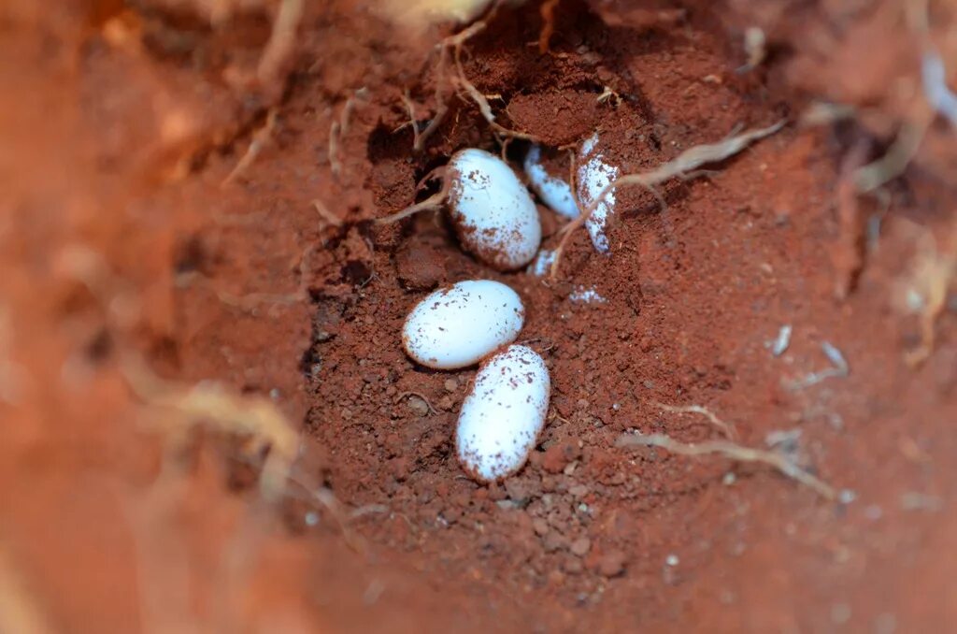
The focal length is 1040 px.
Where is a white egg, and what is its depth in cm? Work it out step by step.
Pixel: (503, 413)
Edges: (478, 480), (527, 347)
Apparent size = √((527 − 478)² + (480 − 347)²) = 142 px
Actual size ≈ 1.4 cm
Depth = focal length × actual size ÷ apparent size = 1040 × 1.4 ÷ 142 = 10.3 cm
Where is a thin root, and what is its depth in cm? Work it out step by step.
Pixel: (667, 173)
Edges: (556, 250), (782, 120)
Apparent size = √((782 − 556)² + (250 − 120)²) = 261 px
Actual size ≈ 2.5 cm
Depth = focal length × actual size ÷ apparent size = 1040 × 2.5 ÷ 261 = 10.0 cm
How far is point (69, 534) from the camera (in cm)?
8.2
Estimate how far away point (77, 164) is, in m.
0.087
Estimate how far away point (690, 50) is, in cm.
10.1
